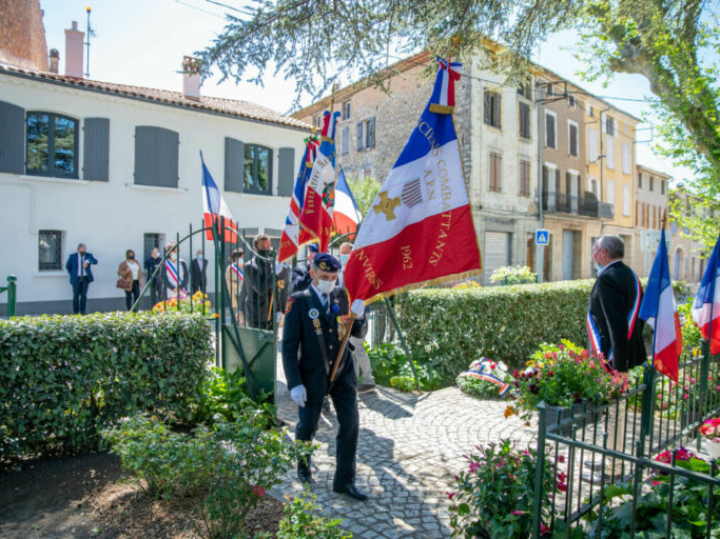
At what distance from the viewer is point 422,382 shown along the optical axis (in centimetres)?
709

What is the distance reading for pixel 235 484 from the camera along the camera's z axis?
2.97m

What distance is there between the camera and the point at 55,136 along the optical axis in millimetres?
14635

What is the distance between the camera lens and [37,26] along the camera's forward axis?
18.6 m

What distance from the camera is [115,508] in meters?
3.57

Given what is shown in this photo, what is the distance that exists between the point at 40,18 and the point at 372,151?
1586cm

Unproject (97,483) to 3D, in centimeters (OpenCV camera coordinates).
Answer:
(-208, 170, 397)

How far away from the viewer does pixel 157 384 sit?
15.7 feet

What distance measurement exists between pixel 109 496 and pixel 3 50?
50.5 ft

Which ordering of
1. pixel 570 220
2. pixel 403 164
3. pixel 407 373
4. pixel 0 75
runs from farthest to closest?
pixel 570 220 → pixel 0 75 → pixel 407 373 → pixel 403 164

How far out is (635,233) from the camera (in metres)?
37.0

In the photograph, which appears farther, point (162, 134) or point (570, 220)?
point (570, 220)

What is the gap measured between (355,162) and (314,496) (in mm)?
27518

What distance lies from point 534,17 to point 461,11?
1.23m

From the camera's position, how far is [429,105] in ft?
12.8

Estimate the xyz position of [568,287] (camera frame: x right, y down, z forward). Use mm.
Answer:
(4490, 394, 10409)

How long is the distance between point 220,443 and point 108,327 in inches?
76.5

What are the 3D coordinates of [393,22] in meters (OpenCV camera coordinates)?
(0.43, -3.12, 6.17)

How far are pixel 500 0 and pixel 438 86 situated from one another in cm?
322

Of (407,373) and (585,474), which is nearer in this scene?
(585,474)

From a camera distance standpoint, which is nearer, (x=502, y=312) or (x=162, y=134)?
(x=502, y=312)

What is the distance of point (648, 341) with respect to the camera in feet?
38.0

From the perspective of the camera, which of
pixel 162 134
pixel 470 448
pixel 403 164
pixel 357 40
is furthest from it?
pixel 162 134
